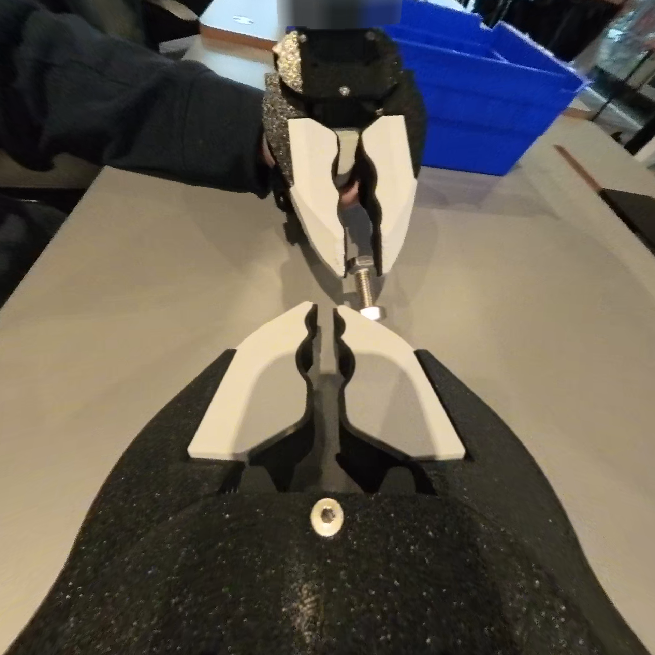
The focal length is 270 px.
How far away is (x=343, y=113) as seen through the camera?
0.538ft

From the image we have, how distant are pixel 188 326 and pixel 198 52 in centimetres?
47.5

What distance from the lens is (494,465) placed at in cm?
6.0

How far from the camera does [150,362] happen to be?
156 millimetres

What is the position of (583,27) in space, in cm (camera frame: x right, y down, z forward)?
(202.8, -237.6, 217.6)

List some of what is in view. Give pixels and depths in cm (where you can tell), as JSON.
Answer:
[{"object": "threaded shaft", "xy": [363, 288], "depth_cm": 15.0}, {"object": "nut", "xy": [370, 312]}]

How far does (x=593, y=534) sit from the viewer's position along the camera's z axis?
149 mm

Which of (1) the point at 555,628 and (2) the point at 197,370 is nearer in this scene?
(1) the point at 555,628

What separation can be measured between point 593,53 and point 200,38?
10.910 ft

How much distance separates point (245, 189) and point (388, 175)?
153mm

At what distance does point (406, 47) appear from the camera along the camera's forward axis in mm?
233

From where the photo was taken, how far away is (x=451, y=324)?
0.211 m

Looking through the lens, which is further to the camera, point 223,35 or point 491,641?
point 223,35

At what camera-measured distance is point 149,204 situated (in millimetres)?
223

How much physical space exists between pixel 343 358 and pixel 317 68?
16.8 centimetres

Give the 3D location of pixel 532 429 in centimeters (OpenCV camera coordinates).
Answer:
(13.1, 6.5, 17.6)

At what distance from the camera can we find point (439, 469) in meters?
0.060

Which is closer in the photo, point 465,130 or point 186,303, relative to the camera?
point 186,303
